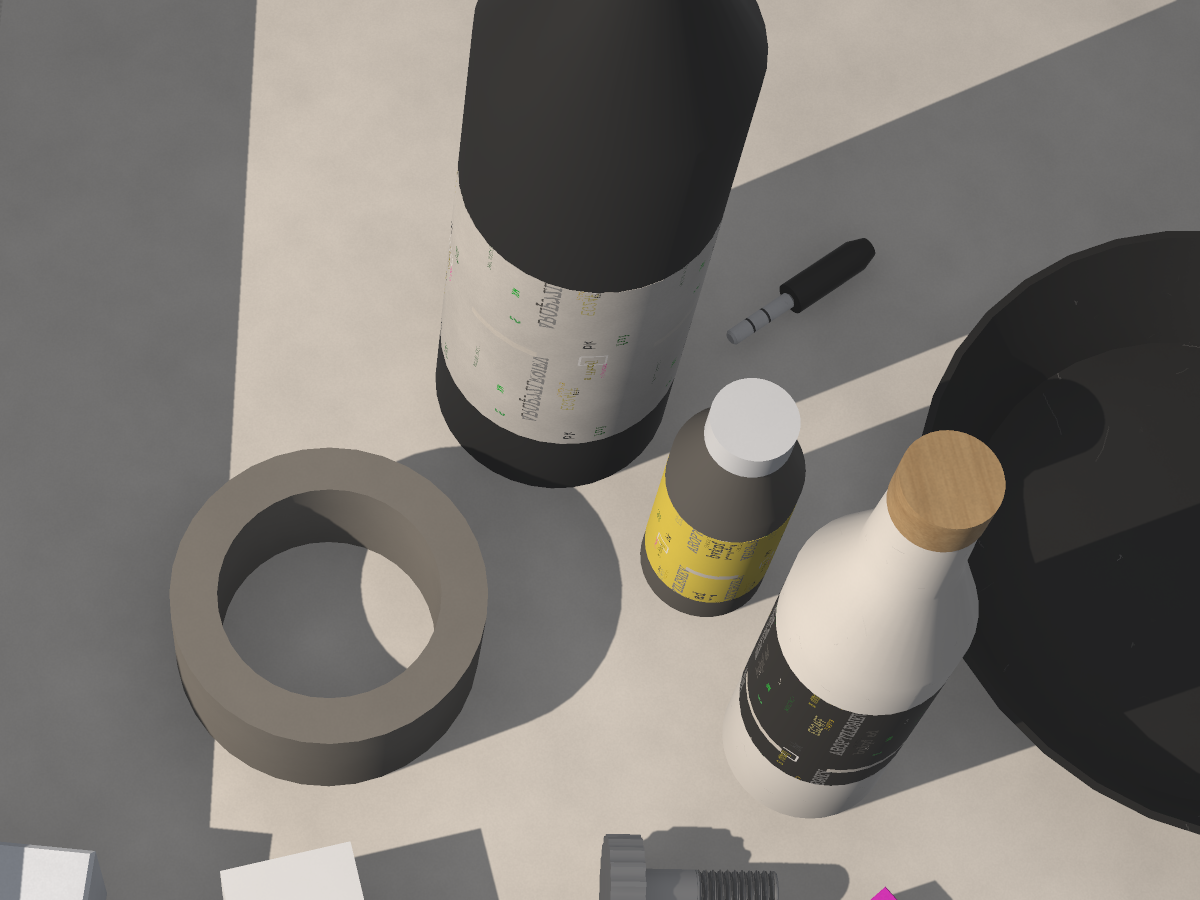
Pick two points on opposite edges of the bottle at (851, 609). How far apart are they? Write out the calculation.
Real size ≈ 5.8 cm
Opposite edges: (791, 568), (949, 675)
Size in the image = √((949 - 791)² + (675 - 568)²) = 191 px
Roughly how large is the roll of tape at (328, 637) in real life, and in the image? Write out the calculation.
Real size ≈ 11.7 cm
Opposite edges: (328, 448), (328, 785)
Size in the image = 785 - 448 = 337 px
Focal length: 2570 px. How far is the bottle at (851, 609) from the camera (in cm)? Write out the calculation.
Depth = focal length · real size / size in the image = 2570 · 5.8 / 191 = 78.0 cm
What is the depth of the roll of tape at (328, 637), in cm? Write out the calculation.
Depth = focal length · real size / size in the image = 2570 · 11.7 / 337 = 89.2 cm
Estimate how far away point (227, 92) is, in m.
1.01
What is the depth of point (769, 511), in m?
0.86
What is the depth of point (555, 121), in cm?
73.6
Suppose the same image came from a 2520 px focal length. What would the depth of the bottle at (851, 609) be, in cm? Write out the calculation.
Depth = focal length · real size / size in the image = 2520 · 5.8 / 191 = 76.5 cm
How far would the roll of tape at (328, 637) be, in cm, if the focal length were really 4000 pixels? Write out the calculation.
Depth = focal length · real size / size in the image = 4000 · 11.7 / 337 = 138.9 cm
